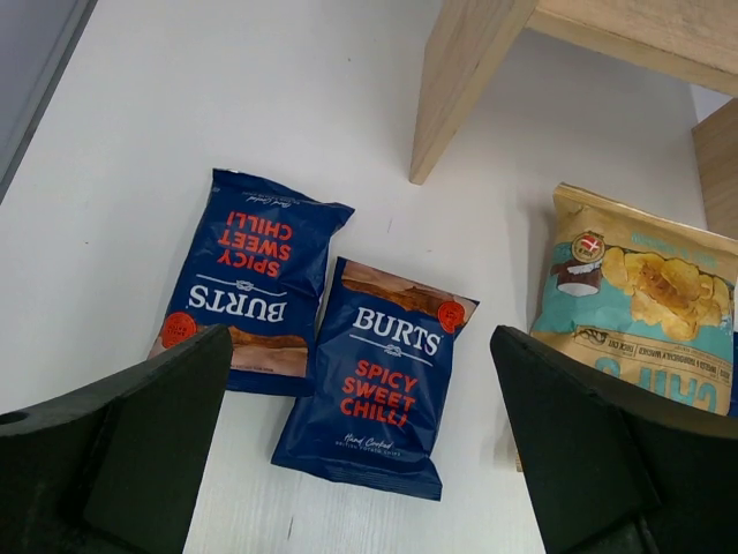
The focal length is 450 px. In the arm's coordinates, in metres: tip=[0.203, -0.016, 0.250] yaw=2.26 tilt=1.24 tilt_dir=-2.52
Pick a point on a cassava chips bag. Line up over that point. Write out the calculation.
Cassava chips bag: at (639, 289)
Where the gripper would land: (305, 404)
Offset right in the image: about 0.288 m
Offset up in the image: about 0.105 m
Image right, in the arm's axes = (cos(yaw), sin(yaw)) = (cos(2.26), sin(2.26)) = (-0.636, 0.772)
Image up, in the arm's axes = (-sin(yaw), cos(yaw)) = (-0.772, -0.636)
Move = offset right * image right + offset up * image up = 0.288 * (-0.636, 0.772) + 0.105 * (-0.772, -0.636) = (-0.264, 0.156) m
Goal = tip + move = (0.203, -0.016) + (-0.264, 0.156) = (-0.061, 0.140) m
Length of the move = sqrt((-0.264)^2 + 0.156^2) = 0.307 m
Lined up before moving (within 0.02 m)? 0.307 >= 0.02, so no
